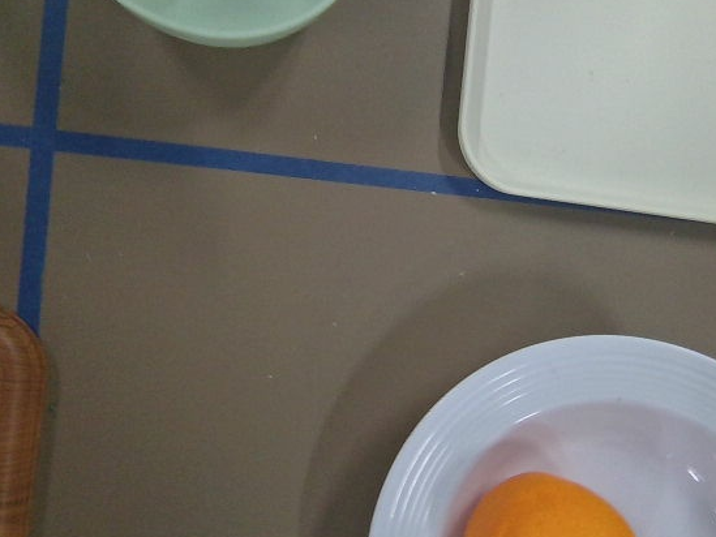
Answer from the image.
distance camera the surface at (438, 11)

13 inches

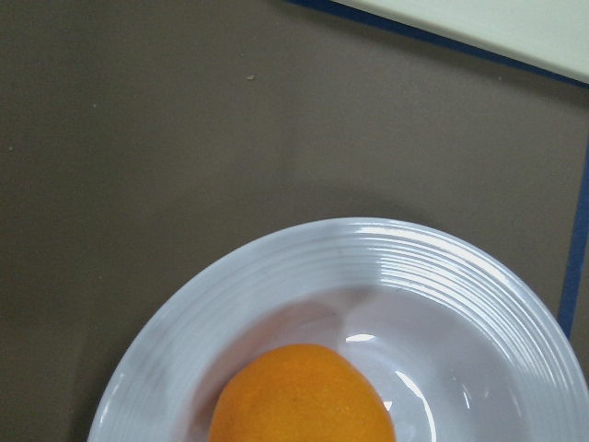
distance camera the surface at (220, 69)

8 inches

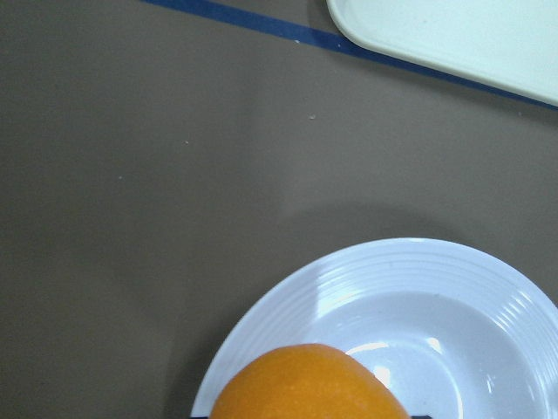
distance camera the surface at (293, 183)

9 inches

